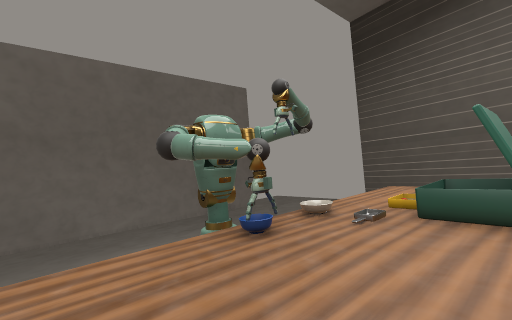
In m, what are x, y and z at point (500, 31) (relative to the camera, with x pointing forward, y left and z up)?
(2.513, -2.554, 1.342)

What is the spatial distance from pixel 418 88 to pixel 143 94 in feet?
15.634

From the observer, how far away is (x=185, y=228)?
14.232 ft

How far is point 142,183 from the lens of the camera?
476.9cm

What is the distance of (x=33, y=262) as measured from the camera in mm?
3095

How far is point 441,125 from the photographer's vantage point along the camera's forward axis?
9.605 feet

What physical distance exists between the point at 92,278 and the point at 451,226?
741 millimetres

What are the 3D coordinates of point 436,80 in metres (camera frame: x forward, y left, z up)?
(2.948, -2.213, 0.975)

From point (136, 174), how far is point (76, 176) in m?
0.943

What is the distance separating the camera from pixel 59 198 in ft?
12.958

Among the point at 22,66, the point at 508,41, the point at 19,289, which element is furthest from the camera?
the point at 22,66

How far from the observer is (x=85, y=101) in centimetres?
427.5

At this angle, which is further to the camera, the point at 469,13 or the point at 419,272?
the point at 469,13

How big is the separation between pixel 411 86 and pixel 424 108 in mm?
341

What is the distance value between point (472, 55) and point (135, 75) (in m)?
5.325

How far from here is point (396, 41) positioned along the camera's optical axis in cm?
327.3

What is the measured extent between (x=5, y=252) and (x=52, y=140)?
175.8 centimetres

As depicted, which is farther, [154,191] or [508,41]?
[154,191]

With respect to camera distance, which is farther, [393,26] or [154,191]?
[154,191]

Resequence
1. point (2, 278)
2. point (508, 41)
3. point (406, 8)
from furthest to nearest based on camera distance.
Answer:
point (406, 8), point (2, 278), point (508, 41)

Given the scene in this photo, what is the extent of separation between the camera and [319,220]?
704 mm

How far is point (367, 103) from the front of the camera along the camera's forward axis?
3.609 metres

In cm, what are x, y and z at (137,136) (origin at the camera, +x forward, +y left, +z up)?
(477.6, 235.3, 46.7)
